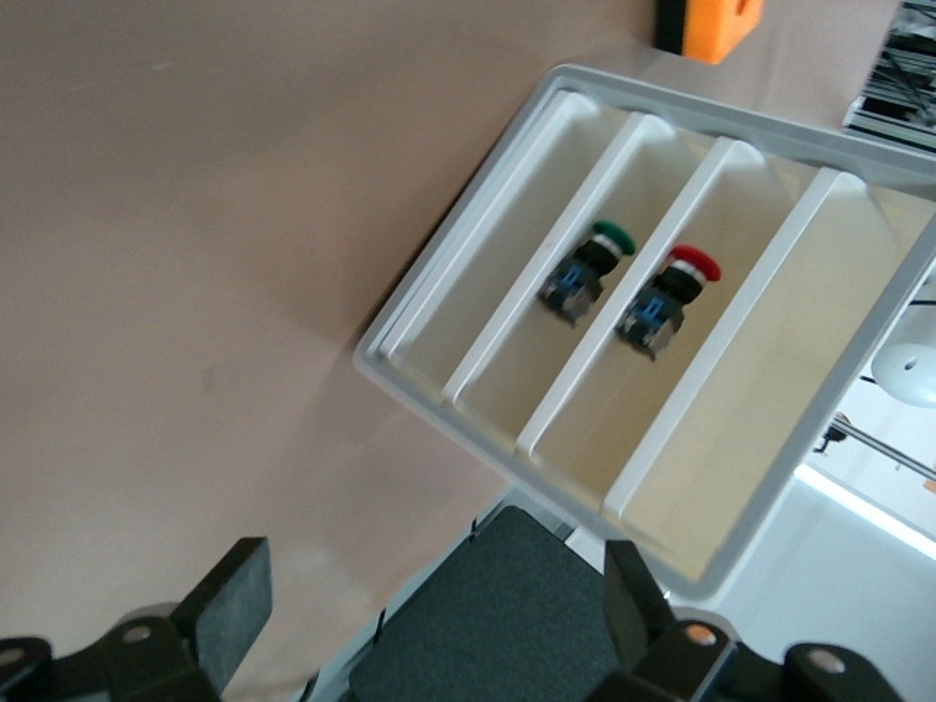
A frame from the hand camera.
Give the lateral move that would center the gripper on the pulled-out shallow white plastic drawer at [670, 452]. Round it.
5 inches right
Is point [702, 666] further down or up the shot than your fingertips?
down
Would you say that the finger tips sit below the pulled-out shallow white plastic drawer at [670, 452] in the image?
yes
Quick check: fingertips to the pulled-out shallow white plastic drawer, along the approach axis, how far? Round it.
7 inches
